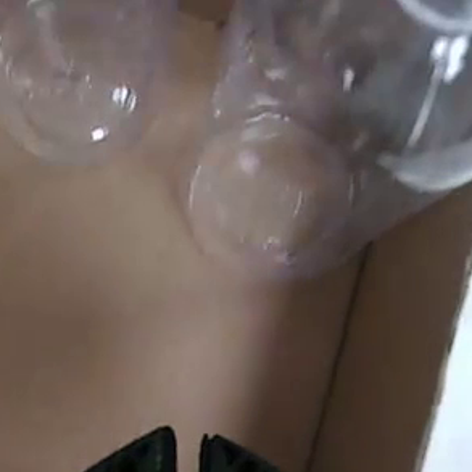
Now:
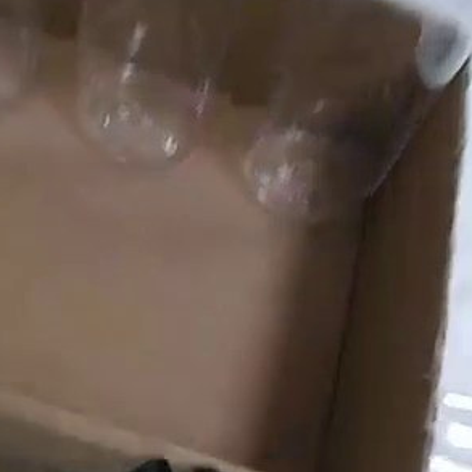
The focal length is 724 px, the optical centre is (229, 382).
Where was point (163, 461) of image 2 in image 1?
on the gripper
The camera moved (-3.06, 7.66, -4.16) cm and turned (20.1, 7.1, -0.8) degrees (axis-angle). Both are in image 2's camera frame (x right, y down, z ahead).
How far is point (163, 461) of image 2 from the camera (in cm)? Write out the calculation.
Same point in image 1: it moves with the camera, so can't triangulate
Estimated depth ≈ 13.2 cm
